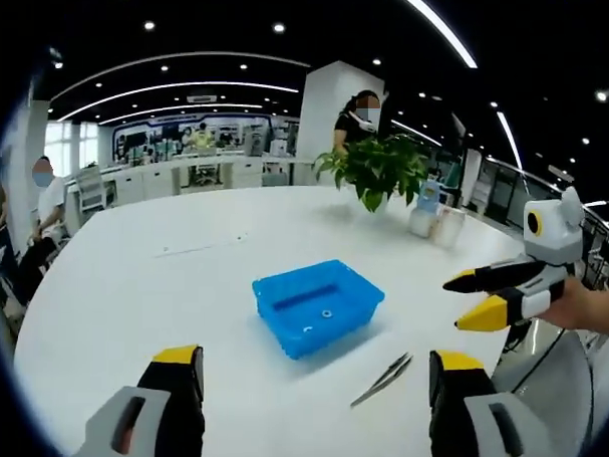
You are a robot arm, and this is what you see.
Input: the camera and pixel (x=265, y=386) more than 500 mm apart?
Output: no
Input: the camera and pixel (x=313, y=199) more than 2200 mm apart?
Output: no
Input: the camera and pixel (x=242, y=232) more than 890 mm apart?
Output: no
